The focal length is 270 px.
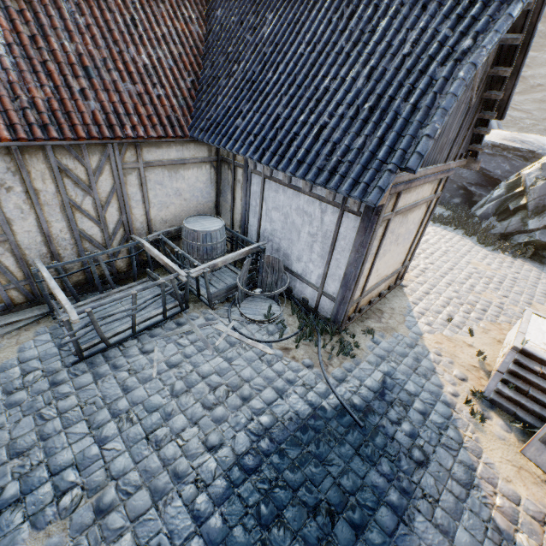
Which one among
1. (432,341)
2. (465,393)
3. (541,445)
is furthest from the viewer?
(432,341)

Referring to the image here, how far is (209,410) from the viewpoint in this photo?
3998 mm

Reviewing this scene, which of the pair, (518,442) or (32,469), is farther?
(518,442)

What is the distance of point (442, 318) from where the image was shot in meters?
6.35

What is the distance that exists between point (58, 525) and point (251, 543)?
2005 mm

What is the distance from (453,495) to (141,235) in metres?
6.85

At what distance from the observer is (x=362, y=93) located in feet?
12.6

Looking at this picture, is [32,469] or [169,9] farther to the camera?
[169,9]

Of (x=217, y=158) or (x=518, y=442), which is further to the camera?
(x=217, y=158)

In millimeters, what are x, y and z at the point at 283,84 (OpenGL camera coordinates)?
(184, 3232, -4692)

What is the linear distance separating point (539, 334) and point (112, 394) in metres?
7.45

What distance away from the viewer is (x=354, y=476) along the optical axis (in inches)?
138

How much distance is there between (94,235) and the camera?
17.7 feet

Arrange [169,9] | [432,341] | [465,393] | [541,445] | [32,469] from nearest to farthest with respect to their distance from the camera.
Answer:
1. [32,469]
2. [541,445]
3. [465,393]
4. [432,341]
5. [169,9]

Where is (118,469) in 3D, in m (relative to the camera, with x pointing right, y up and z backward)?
(-1.86, -2.36, -3.29)

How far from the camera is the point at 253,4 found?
19.2 ft

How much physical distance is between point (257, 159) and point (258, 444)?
419cm

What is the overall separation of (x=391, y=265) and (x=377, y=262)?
1.01 m

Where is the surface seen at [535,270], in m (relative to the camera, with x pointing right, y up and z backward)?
(8.63, 0.10, -9.01)

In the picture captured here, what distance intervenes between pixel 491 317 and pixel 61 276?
928cm

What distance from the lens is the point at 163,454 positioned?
3469 mm

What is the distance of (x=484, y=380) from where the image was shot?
501 centimetres

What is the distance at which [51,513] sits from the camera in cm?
291
